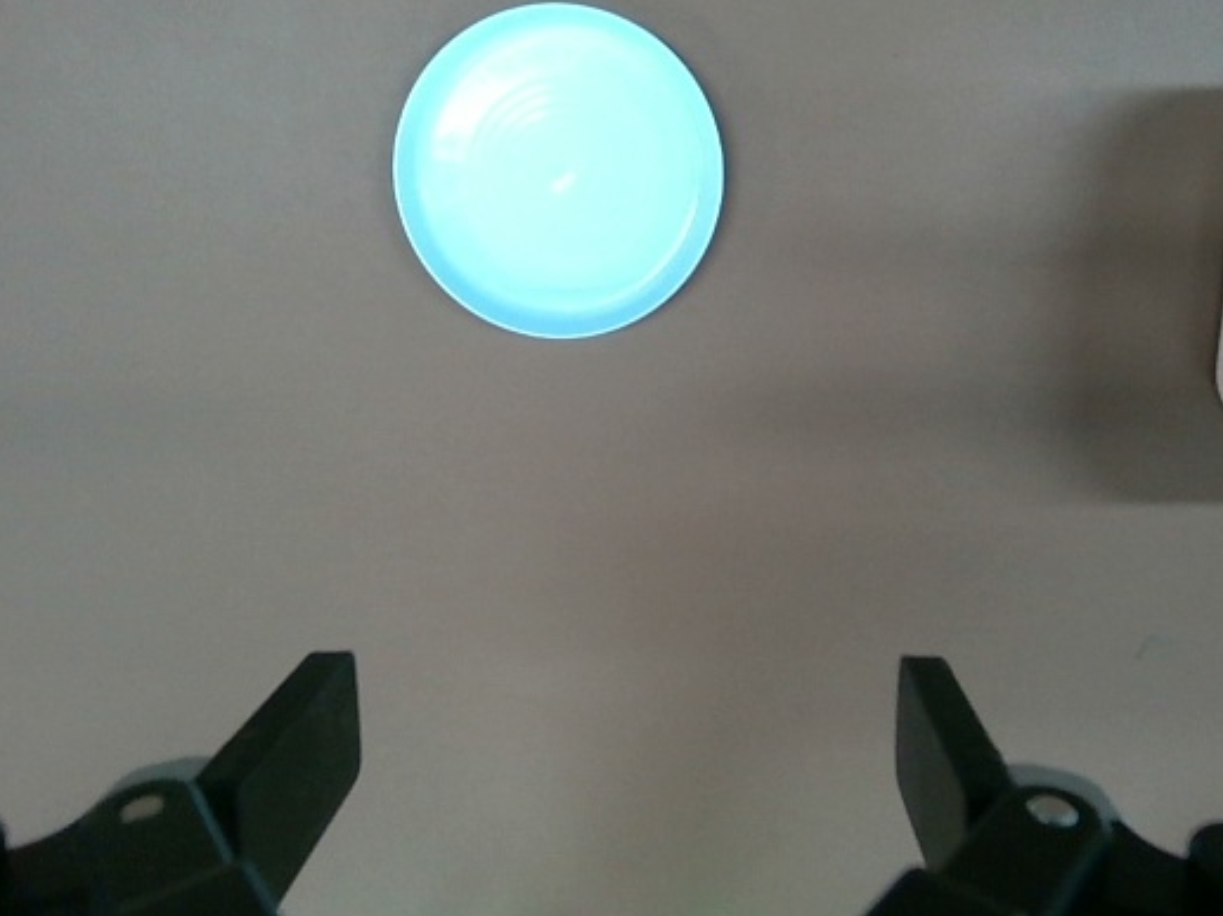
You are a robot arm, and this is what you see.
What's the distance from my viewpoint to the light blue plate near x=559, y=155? It's roughly 52.4 centimetres from the lens.
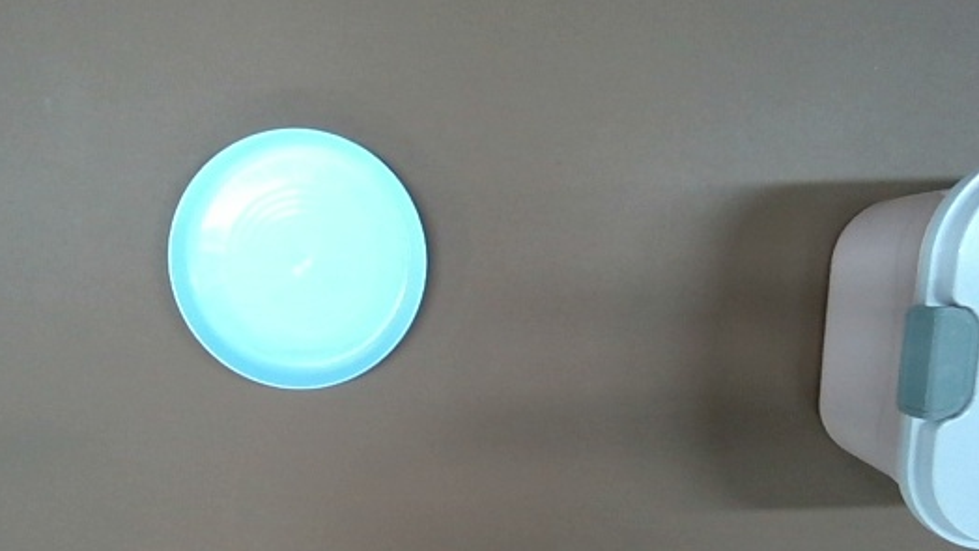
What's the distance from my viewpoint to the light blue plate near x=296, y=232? It's roughly 52.7 centimetres from the lens.
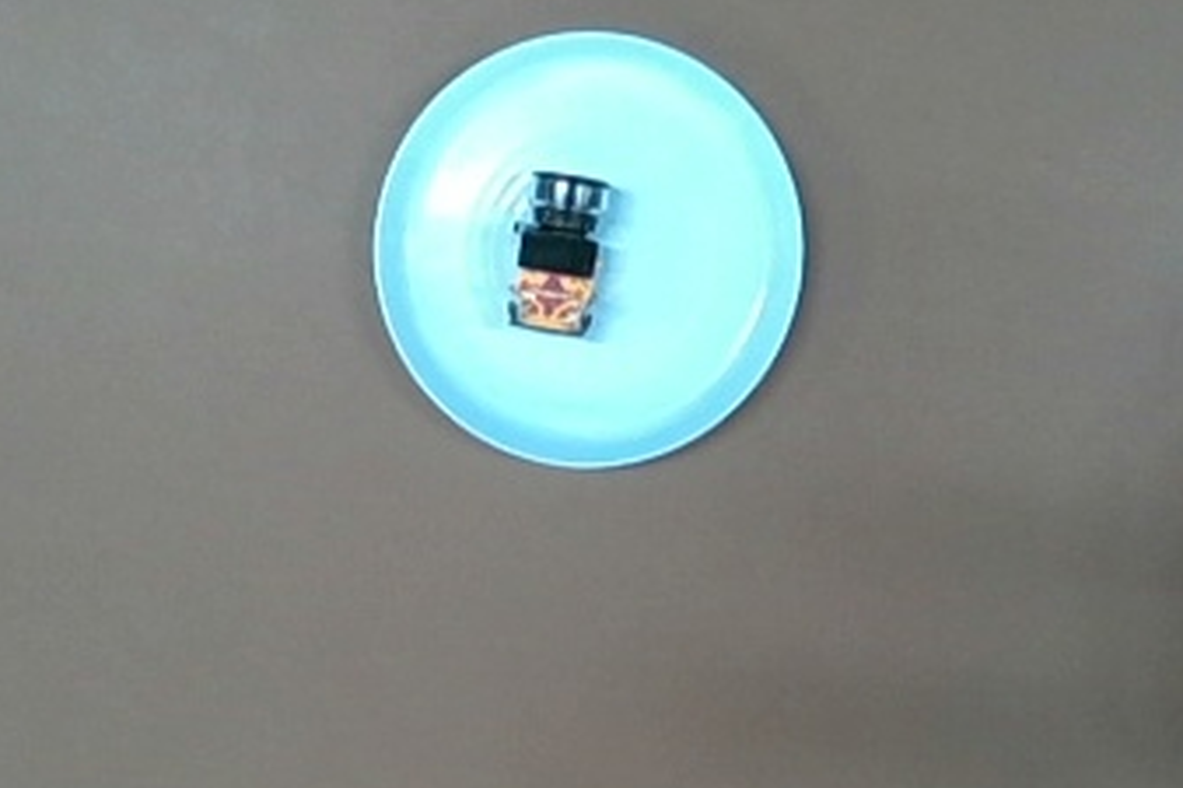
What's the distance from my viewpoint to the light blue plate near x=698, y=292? It's roughly 59.6 centimetres from the lens.
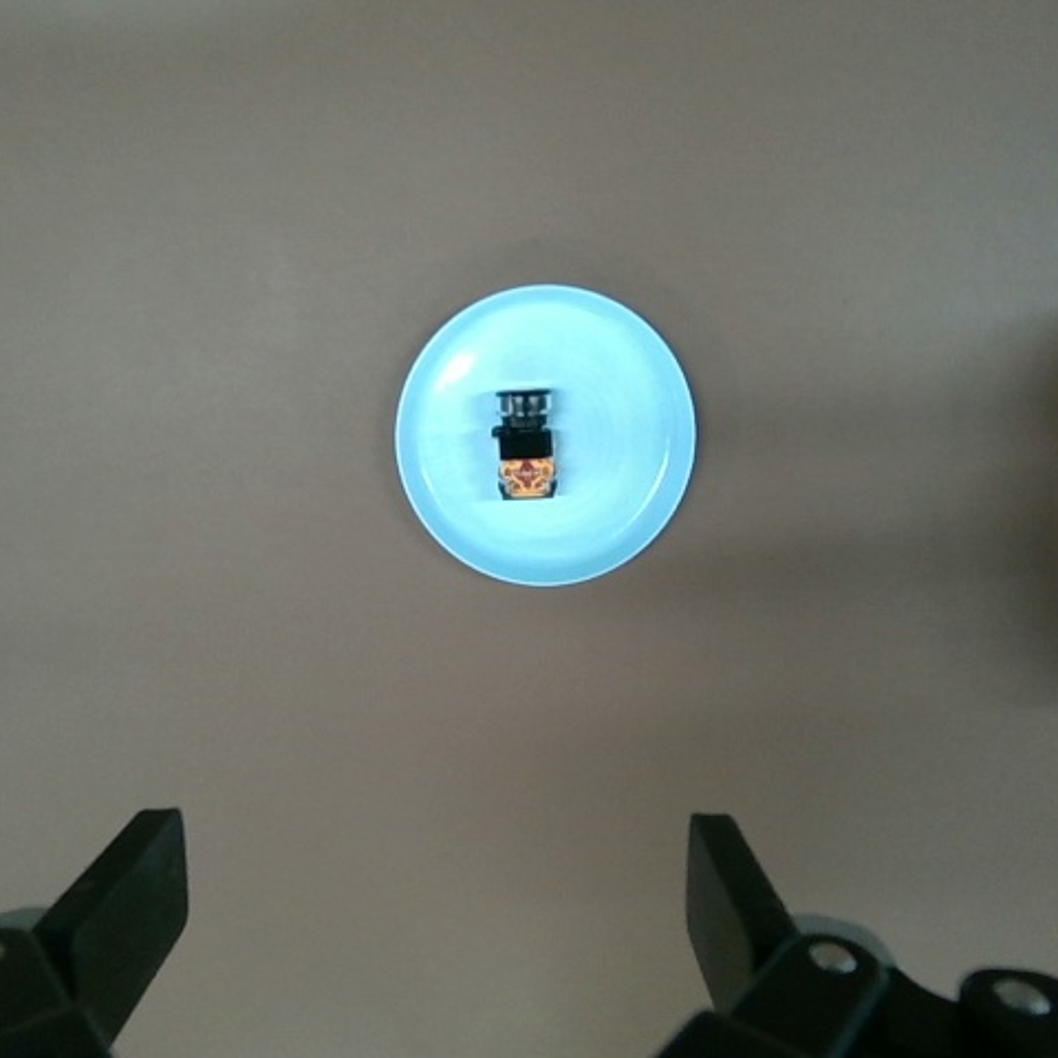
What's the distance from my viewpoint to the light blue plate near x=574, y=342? It's roughly 53.0 centimetres from the lens.
